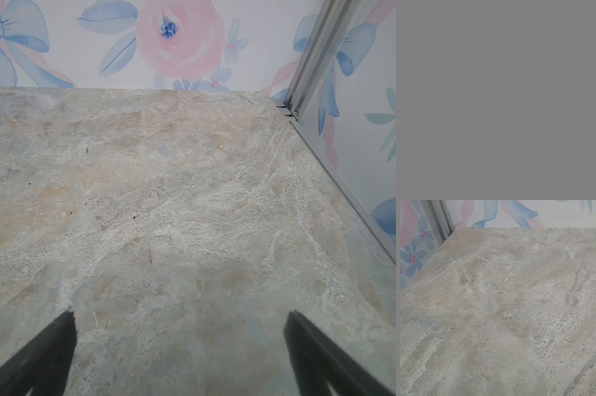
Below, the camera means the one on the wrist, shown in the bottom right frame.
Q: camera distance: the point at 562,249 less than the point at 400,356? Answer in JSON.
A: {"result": false}
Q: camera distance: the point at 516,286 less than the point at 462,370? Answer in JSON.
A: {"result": false}
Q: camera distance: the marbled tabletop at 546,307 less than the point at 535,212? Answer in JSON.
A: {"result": true}
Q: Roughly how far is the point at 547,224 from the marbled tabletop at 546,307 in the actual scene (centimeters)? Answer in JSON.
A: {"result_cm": 24.1}
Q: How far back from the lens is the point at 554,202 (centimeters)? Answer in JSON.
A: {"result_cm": 42.1}
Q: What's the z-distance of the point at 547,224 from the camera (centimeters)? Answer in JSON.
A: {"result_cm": 45.0}
